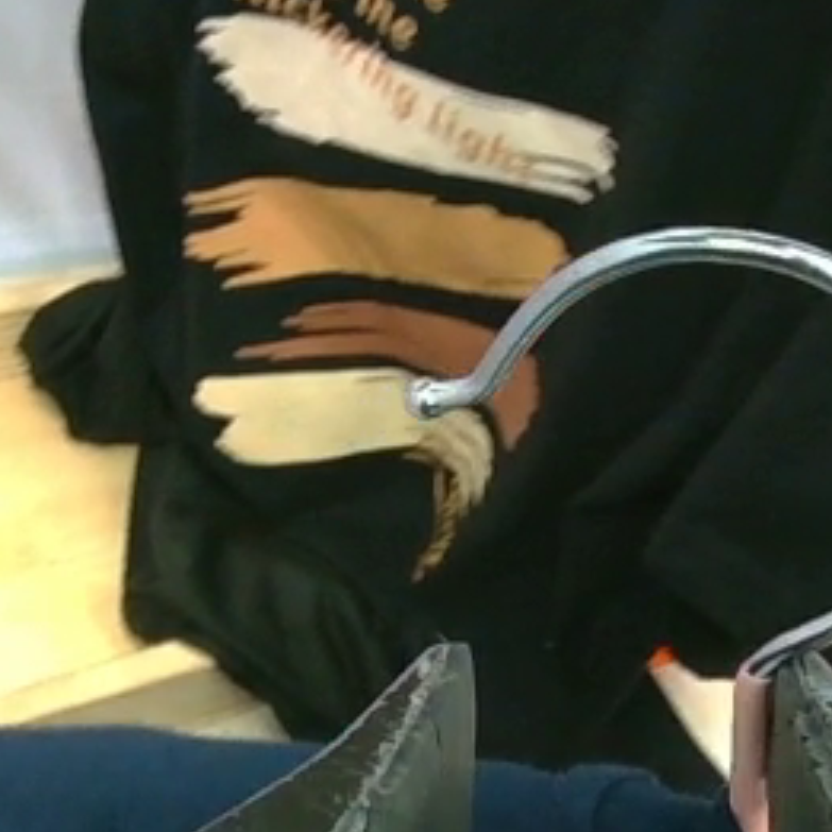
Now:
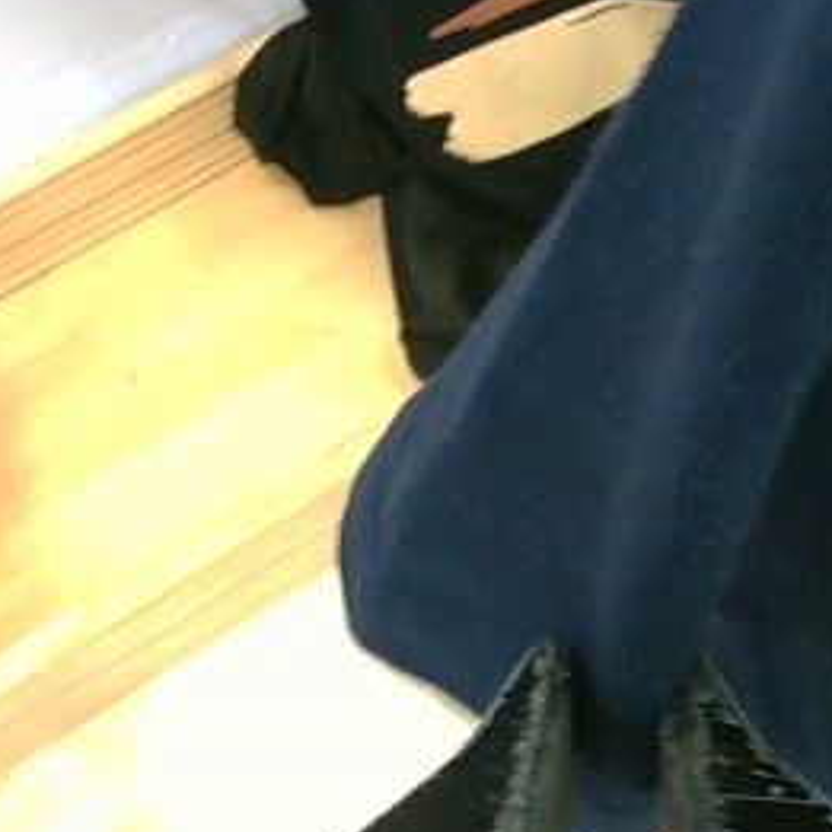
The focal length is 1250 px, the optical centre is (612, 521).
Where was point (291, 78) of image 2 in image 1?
[89, 328]
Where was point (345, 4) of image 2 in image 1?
[163, 290]
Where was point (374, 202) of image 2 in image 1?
[131, 451]
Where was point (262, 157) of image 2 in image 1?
[37, 382]
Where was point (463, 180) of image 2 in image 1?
[223, 470]
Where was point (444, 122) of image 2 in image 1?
[223, 423]
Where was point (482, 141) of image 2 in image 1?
[252, 447]
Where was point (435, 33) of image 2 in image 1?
[239, 353]
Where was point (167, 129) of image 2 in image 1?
out of view
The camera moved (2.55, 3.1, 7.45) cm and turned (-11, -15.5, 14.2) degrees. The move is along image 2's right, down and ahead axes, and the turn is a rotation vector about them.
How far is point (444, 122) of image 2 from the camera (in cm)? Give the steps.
In image 1: (223, 423)
Lens distortion: small
Corrected for the turn = (223, 423) rotated by (11, 15.5, -14.2) degrees = (524, 243)
Disparity in y = 243 - 122 = 121 px
Pixels from centre = 243 - 521 = -278 px
Depth = (focal length * move down - pixels from centre * move ahead) / disparity = (1250 * 3.1 - (-278) * 7.45) / 121 = (3875 - (-2071.1)) / 121 = 5946.1 / 121 = 49.1 cm
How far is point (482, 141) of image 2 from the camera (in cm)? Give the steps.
In image 1: (252, 447)
Lens distortion: small
Corrected for the turn = (252, 447) rotated by (11, 15.5, -14.2) degrees = (556, 259)
Disparity in y = 259 - 141 = 118 px
Pixels from centre = 259 - 521 = -262 px
Depth = (focal length * move down - pixels from centre * move ahead) / disparity = (1250 * 3.1 - (-262) * 7.45) / 118 = (3875 - (-1951.9)) / 118 = 5826.9 / 118 = 49.4 cm
